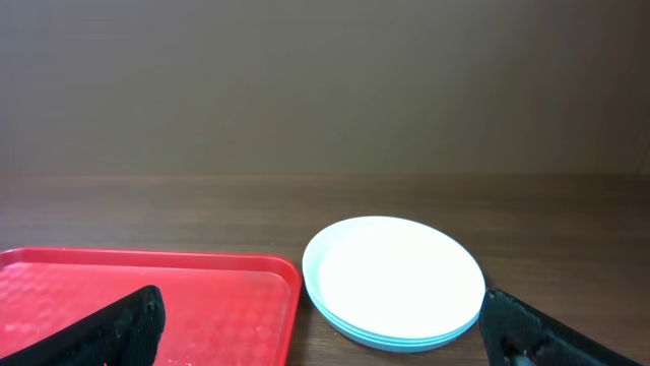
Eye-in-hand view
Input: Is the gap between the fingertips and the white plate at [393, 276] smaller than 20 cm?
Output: No.
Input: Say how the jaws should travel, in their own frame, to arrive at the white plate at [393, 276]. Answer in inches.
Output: Right by 3.1 in; down by 6.9 in; forward by 8.5 in.
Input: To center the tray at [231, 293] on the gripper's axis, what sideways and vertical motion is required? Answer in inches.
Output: Left by 3.9 in; down by 7.3 in.
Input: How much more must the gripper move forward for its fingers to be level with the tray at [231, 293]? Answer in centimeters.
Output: 20.0 cm.
